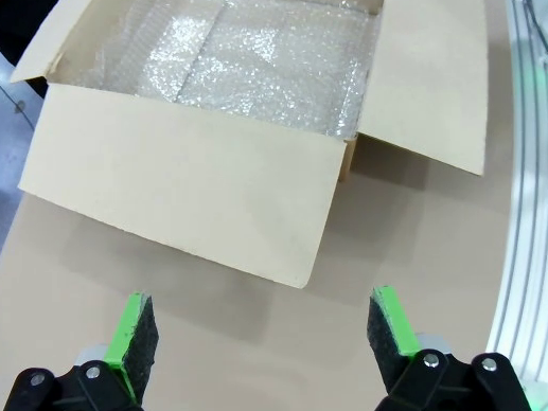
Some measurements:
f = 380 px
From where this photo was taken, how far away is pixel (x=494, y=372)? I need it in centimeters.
Roughly 8.3 cm from the viewpoint.
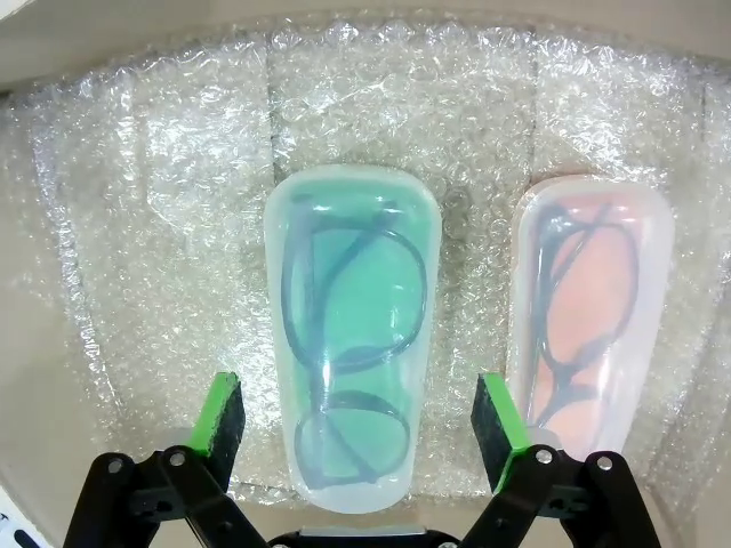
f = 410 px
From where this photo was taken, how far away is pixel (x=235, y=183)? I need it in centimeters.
Roughly 15.5 cm from the viewpoint.
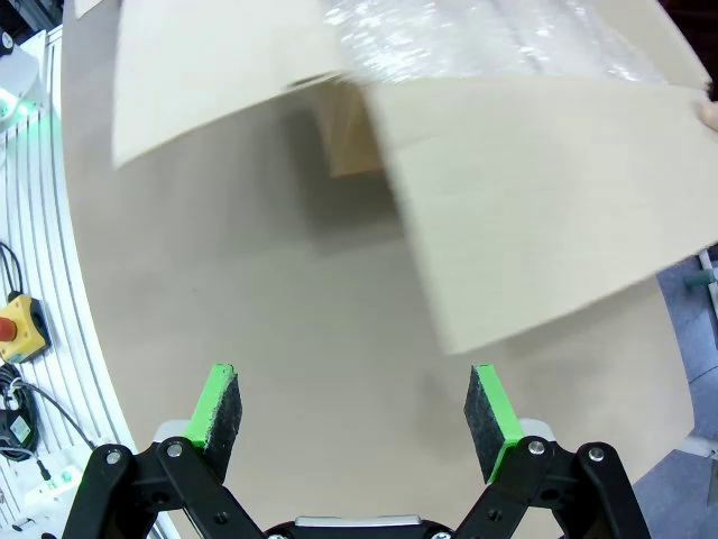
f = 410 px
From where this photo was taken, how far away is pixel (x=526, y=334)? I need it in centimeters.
Roughly 37.7 cm from the viewpoint.
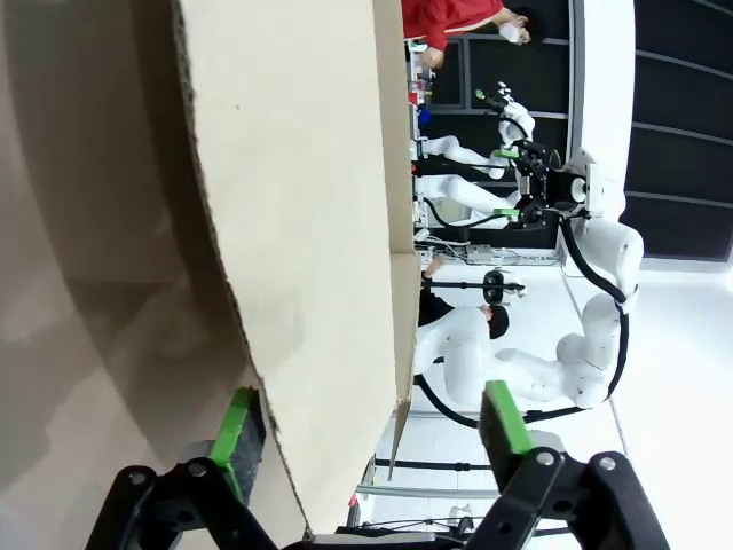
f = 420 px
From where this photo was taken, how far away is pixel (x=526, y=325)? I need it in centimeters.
Roughly 434.5 cm from the viewpoint.
